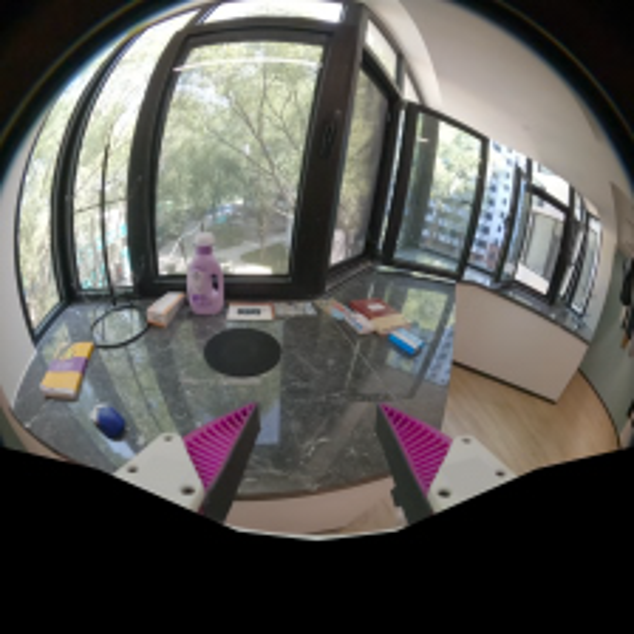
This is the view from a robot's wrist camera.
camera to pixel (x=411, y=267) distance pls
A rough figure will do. 154 cm.
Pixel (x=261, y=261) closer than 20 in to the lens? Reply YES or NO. NO
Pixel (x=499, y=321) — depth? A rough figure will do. Close to 180 cm.
